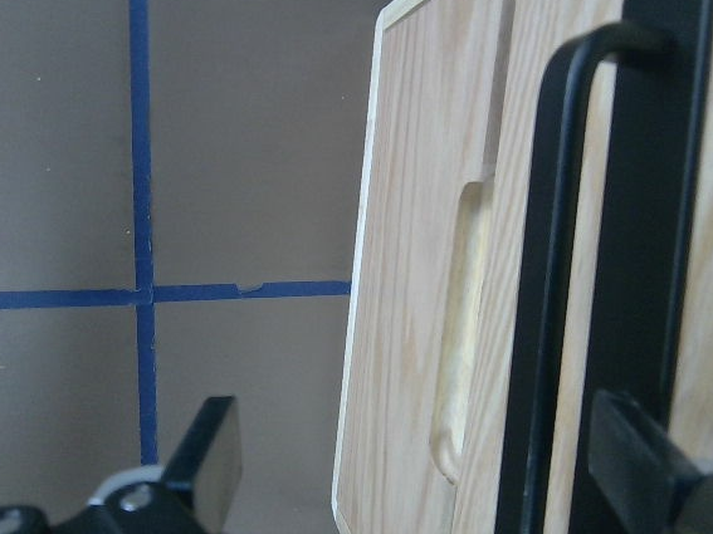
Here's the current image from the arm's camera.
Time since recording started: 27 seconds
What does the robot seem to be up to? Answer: Possibly reaching for a handle
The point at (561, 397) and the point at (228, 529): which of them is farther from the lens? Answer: It would be the point at (228, 529).
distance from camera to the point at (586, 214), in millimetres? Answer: It's roughly 172mm from the lens.
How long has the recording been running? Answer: 27 seconds
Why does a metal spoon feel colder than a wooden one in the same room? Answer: Metal conducts heat away from your hand faster than wood does.
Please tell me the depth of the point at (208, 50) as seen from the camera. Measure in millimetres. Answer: Roughly 346mm from the viewpoint.
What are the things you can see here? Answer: There is a wooden piece of furniture with a black handle, blue lines crossing on a gray surface, and dark gripper fingers at the bottom.
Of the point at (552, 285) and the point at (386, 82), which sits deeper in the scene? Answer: The point at (386, 82) lies farther out.
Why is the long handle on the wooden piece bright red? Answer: It isn't red; it's black.
